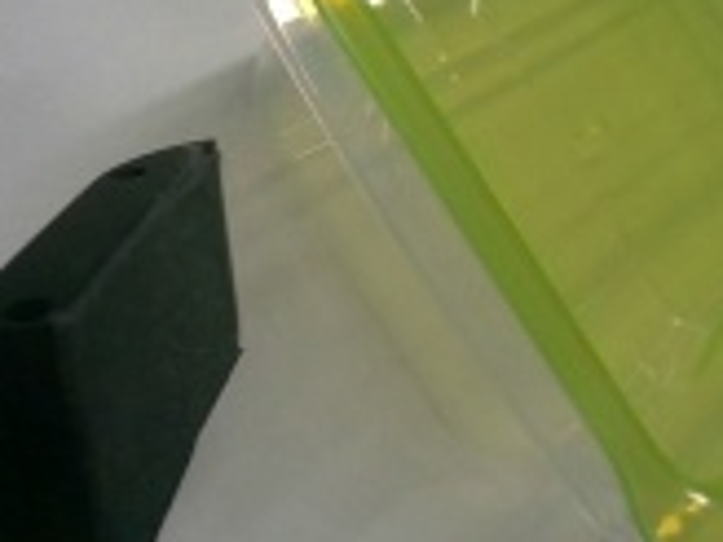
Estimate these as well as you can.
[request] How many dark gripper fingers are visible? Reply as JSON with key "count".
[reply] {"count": 1}
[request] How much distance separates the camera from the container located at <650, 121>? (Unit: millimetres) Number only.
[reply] 198
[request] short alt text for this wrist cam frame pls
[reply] Dark gripper finger beside a clear and green plastic container
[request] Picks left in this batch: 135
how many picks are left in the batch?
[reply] 135 picks
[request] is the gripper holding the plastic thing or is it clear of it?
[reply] Clear of it, not holding
